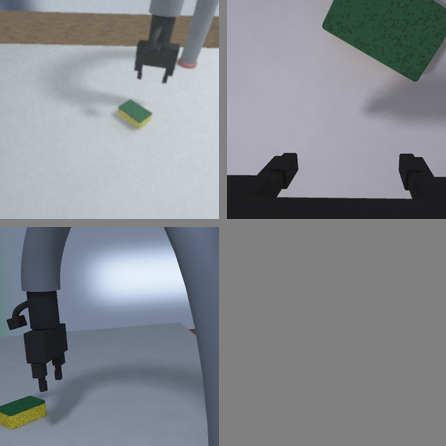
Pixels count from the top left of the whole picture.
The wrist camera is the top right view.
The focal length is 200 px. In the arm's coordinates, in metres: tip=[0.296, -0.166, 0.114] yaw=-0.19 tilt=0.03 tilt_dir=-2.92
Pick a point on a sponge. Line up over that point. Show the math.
Sponge: at (392, 30)
Going straight down, the gripper lands at: (356, 119)
Error right in the image ≈ 0.031 m
Error up in the image ≈ 0.087 m
Image right, in the arm's axes = (cos(yaw), sin(yaw)) = (cos(-0.19), sin(-0.19)) = (0.982, -0.189)
Image up, in the arm's axes = (-sin(yaw), cos(yaw)) = (0.189, 0.982)
Move = error right × image right + error up × image up = 0.031 × (0.982, -0.189) + 0.087 × (0.189, 0.982) = (0.047, 0.080) m
Target = tip + move = (0.296, -0.166) + (0.047, 0.080) = (0.343, -0.086) m
Length of the move = √(0.047² + 0.080²) = 0.093 m
Already lined up (within 0.02 m)? 0.093 ≥ 0.02, so no
